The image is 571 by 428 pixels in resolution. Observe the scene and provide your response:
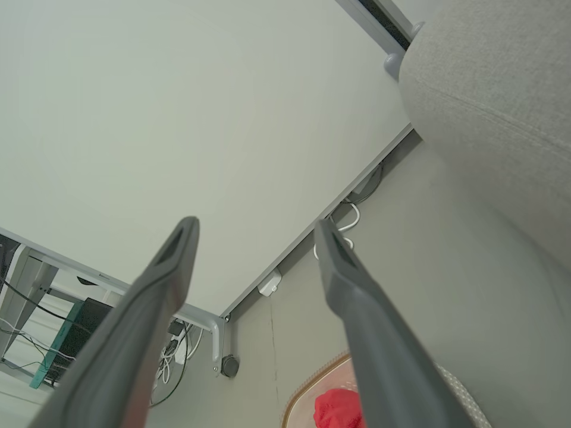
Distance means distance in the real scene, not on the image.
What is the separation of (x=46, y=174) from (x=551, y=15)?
3.031ft

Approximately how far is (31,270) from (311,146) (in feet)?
3.357

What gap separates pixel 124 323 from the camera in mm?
62

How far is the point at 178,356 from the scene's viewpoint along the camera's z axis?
1.299 metres

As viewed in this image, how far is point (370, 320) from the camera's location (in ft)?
0.231

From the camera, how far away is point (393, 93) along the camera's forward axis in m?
0.704

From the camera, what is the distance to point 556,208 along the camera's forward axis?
213 mm

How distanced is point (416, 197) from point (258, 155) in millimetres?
397

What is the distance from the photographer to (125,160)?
0.685 m

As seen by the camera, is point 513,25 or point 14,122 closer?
point 513,25

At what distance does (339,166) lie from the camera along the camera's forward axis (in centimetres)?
78.8

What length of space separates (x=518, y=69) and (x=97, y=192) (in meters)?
0.832

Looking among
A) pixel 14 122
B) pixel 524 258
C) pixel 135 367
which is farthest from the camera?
pixel 14 122

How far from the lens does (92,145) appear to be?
0.651m

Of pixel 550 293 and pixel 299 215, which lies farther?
pixel 299 215

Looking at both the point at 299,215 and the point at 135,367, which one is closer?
the point at 135,367

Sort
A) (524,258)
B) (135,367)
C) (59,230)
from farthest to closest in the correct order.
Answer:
(59,230) → (524,258) → (135,367)

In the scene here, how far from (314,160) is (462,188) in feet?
1.097

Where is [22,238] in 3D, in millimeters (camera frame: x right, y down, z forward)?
(-758, 72, 753)

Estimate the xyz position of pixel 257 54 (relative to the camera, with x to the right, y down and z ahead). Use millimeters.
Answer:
(-60, -341, 611)

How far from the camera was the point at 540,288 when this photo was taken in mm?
445

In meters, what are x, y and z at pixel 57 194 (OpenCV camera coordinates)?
(-0.598, -0.052, 0.701)

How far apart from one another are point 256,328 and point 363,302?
967 mm
